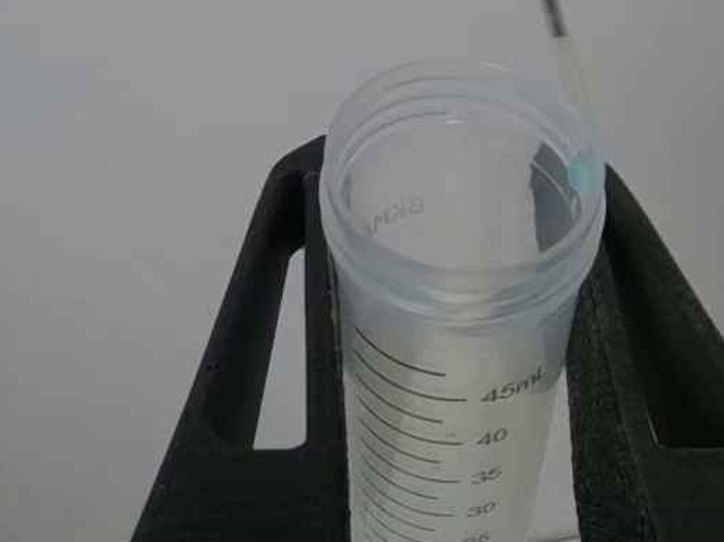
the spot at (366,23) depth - 316mm
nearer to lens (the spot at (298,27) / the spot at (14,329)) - the spot at (298,27)
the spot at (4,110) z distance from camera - 352mm
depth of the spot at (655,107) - 332mm
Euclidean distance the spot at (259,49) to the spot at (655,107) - 148mm
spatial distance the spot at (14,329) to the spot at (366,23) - 239mm
